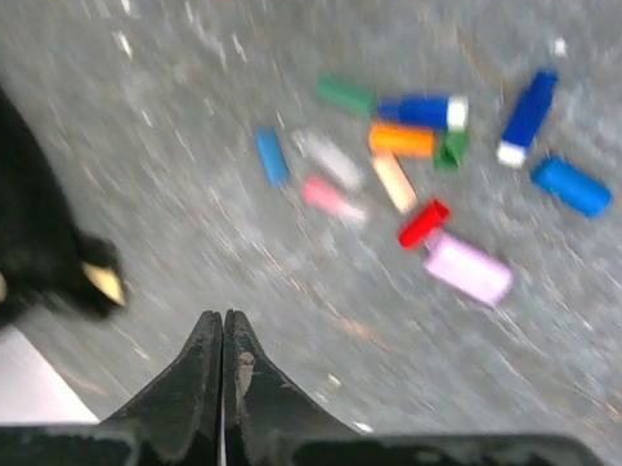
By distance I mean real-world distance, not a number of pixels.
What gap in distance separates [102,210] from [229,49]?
173 mm

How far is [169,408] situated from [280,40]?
24.4 cm

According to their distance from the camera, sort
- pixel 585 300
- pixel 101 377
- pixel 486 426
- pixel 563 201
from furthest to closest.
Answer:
pixel 101 377, pixel 486 426, pixel 585 300, pixel 563 201

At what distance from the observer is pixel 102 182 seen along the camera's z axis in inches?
15.30

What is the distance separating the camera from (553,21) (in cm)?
24.6

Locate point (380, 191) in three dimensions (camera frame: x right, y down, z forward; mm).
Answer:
(36, -23, 313)

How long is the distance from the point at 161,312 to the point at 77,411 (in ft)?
0.789

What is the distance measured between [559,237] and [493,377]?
105 millimetres

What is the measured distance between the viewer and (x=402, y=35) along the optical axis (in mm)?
268

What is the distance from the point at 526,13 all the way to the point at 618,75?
45 millimetres

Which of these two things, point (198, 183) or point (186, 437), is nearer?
point (186, 437)

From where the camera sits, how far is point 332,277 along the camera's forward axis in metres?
0.357

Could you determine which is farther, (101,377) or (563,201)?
(101,377)

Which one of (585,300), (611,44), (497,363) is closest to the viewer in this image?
(611,44)

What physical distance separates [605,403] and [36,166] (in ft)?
1.293

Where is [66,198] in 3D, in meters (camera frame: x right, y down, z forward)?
(-0.190, -0.027, 0.411)

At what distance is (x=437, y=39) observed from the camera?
0.867 ft

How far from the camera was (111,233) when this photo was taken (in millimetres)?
414

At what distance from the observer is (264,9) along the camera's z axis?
284mm

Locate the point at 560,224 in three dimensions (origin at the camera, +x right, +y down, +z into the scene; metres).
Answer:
(0.119, -0.004, 0.289)

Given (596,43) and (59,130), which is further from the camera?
(59,130)

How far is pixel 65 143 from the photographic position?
38.2 cm

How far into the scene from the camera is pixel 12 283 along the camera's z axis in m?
0.367
